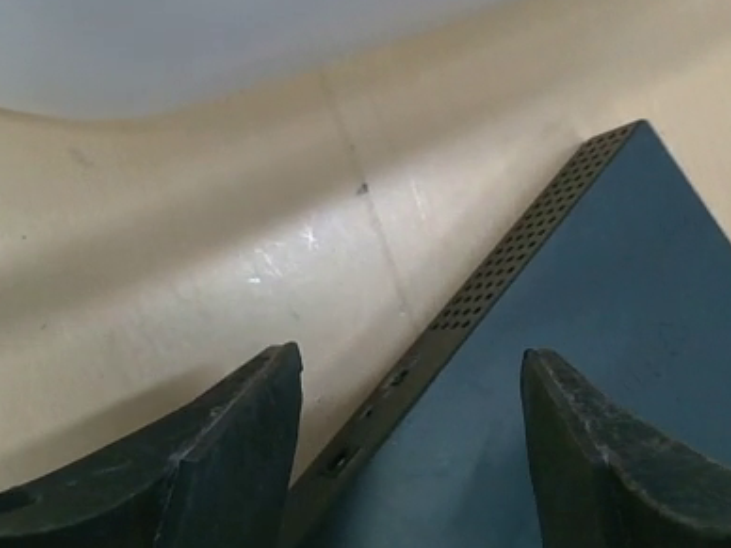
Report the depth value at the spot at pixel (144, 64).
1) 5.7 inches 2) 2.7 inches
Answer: 1) 5.7 inches
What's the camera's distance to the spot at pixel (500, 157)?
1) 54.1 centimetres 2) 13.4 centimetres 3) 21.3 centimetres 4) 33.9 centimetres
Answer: 3) 21.3 centimetres
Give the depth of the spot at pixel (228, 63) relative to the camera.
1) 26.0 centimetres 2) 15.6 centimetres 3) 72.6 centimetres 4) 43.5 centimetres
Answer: 2) 15.6 centimetres
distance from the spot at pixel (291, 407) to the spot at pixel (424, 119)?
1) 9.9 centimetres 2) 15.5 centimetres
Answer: 1) 9.9 centimetres
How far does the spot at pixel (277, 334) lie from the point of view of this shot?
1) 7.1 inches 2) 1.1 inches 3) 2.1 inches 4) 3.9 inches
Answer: 1) 7.1 inches
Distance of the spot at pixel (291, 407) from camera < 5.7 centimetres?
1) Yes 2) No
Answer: 2) No
